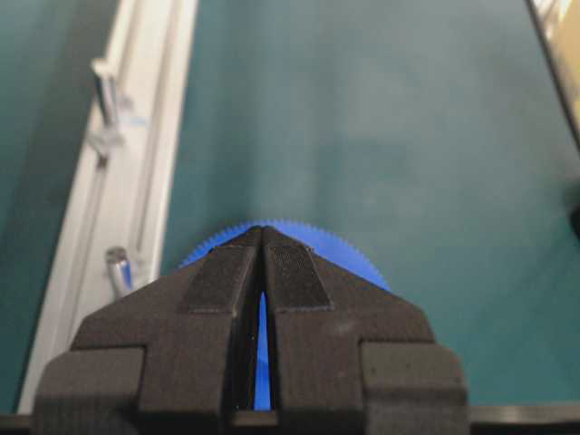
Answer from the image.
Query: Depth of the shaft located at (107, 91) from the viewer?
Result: 368 mm
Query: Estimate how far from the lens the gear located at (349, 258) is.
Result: 400 mm
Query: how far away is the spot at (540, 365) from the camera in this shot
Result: 385 mm
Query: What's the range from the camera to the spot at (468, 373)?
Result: 374 mm
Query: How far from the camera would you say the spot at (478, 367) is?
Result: 378 mm
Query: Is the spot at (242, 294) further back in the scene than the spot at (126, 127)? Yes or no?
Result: no
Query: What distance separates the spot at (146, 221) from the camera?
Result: 371 mm
